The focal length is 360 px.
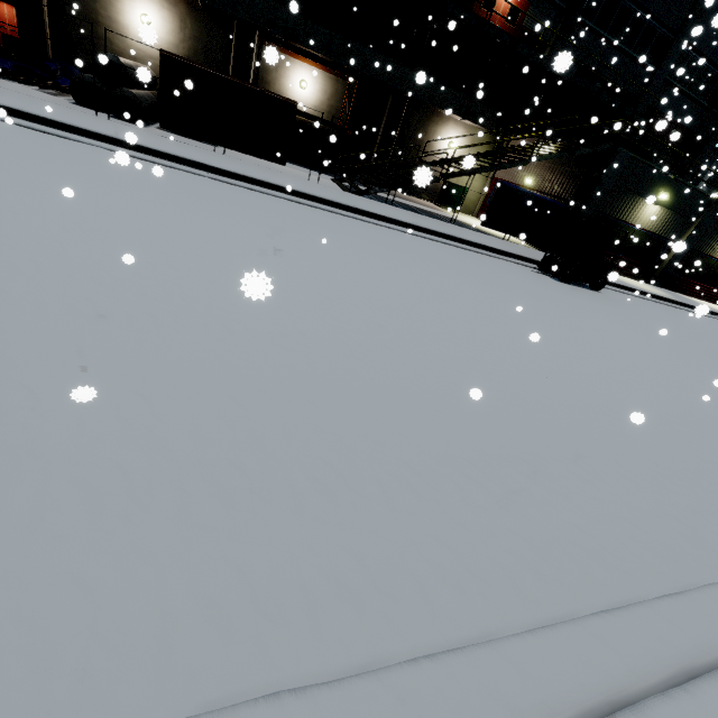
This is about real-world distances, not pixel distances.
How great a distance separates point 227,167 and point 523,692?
450 inches

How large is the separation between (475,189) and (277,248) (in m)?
21.7

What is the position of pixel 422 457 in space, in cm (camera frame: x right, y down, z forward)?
(52, 80, 293)

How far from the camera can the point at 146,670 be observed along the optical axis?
1.42 metres

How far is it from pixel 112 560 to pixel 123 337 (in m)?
1.95

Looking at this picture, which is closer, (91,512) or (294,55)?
(91,512)

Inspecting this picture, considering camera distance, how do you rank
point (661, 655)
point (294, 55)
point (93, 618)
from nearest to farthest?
1. point (93, 618)
2. point (661, 655)
3. point (294, 55)

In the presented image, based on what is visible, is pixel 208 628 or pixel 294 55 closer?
pixel 208 628

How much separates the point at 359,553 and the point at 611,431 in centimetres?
384

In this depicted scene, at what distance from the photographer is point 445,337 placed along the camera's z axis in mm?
5262

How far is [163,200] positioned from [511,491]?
725 cm

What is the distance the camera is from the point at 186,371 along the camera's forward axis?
292cm

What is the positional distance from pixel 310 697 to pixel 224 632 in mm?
449

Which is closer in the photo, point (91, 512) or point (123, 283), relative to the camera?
point (91, 512)

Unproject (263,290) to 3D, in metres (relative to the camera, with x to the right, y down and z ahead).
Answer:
(-0.56, -0.40, 2.08)

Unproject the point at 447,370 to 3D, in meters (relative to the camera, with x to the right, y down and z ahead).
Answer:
(1.07, 0.14, 4.38)

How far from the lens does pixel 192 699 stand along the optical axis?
54.8 inches

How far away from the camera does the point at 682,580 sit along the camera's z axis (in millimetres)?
2705

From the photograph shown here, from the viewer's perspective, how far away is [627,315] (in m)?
11.5

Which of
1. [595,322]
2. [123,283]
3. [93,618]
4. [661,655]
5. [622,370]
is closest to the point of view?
[93,618]

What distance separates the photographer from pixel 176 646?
4.93 feet

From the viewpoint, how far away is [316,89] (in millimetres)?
18391

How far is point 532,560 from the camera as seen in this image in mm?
2410
